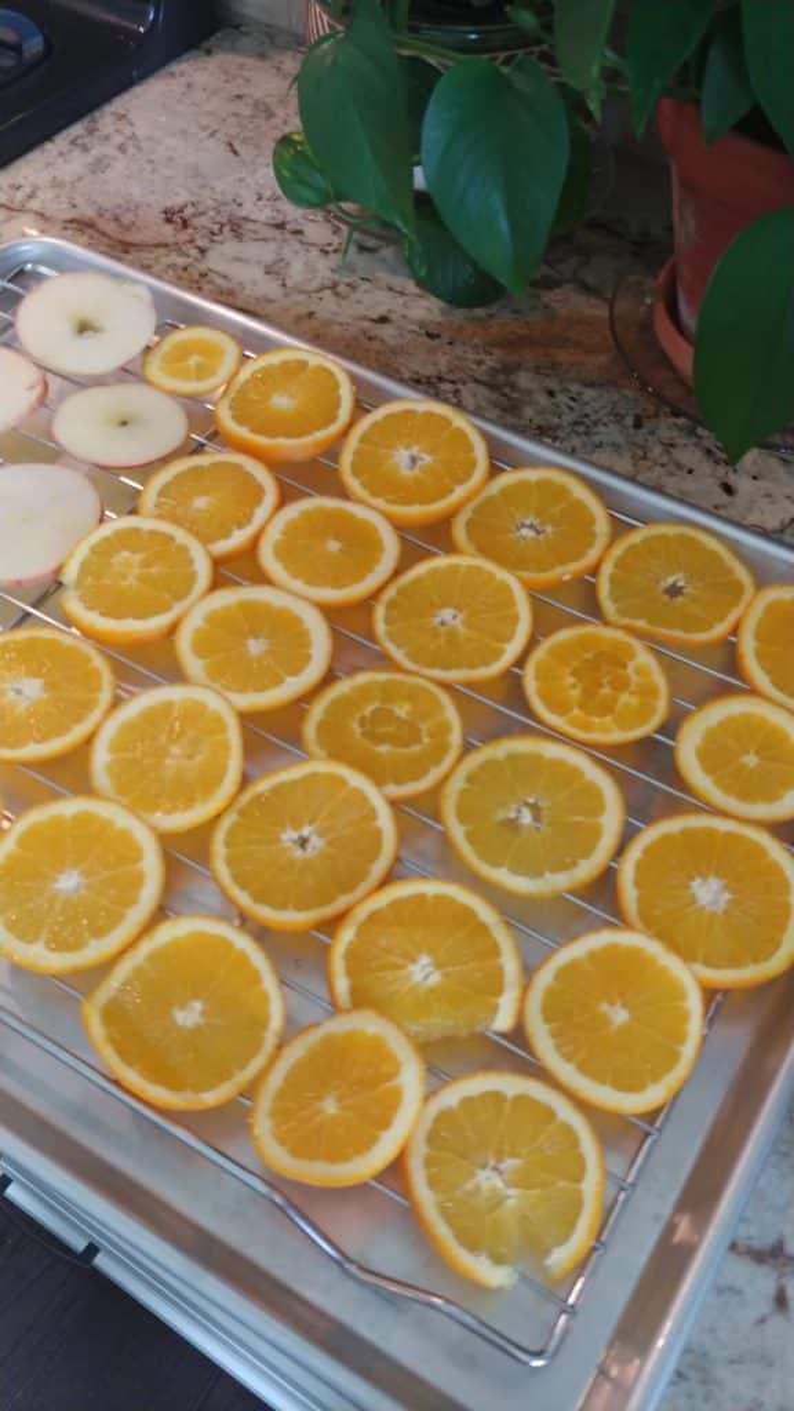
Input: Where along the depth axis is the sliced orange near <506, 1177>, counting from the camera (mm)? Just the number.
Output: 654
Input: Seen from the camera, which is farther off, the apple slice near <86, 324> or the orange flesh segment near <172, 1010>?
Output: apple slice
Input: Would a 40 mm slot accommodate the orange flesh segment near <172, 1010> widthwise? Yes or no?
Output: no
